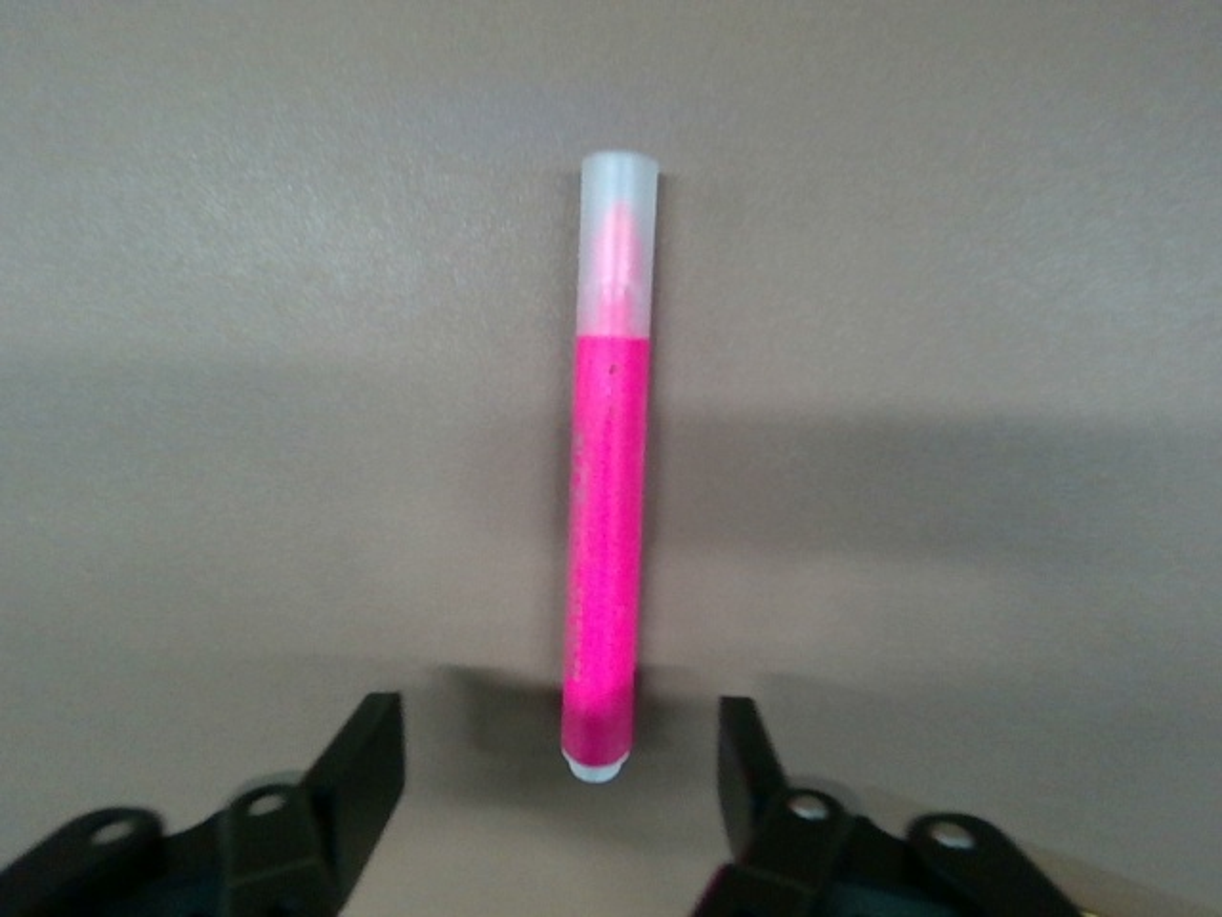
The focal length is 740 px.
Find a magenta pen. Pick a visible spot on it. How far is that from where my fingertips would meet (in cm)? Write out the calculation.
Where the fingertips would meet: pixel (567, 730), depth ~ 16.4 cm
Magenta pen: pixel (617, 180), depth ~ 14.6 cm
Forward = object depth - fingertip depth = 14.6 - 16.4 = -1.8 cm
Right of the fingertips ~ 1.1 cm
Down from the fingertips ~ -11.5 cm
Distance = sqrt(forward**2 + right**2 + down**2) = sqrt((-1.8)**2 + 1.1**2 + (-11.5)**2) = 11.7 cm
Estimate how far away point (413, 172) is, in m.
0.16
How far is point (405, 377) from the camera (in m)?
0.16
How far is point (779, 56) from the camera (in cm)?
14.9
